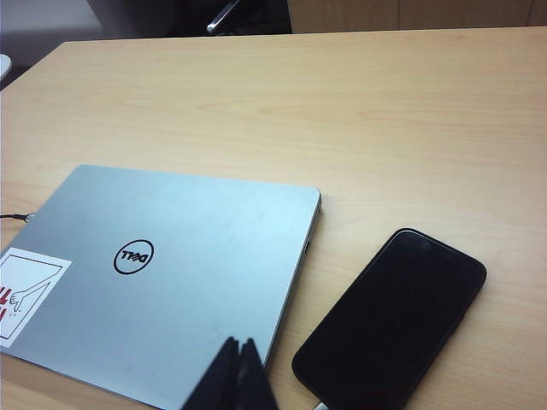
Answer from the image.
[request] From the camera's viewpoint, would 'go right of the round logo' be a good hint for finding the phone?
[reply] yes
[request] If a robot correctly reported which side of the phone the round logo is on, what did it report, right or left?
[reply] left
